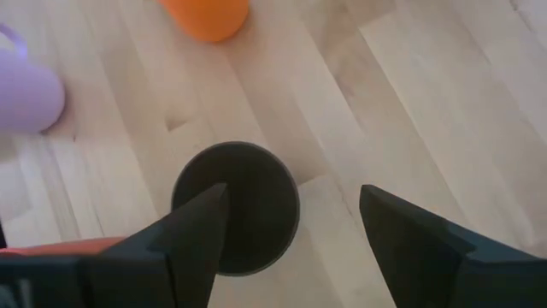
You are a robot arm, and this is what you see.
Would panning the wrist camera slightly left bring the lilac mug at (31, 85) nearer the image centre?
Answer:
yes
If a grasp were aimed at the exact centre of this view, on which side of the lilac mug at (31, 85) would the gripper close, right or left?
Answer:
right
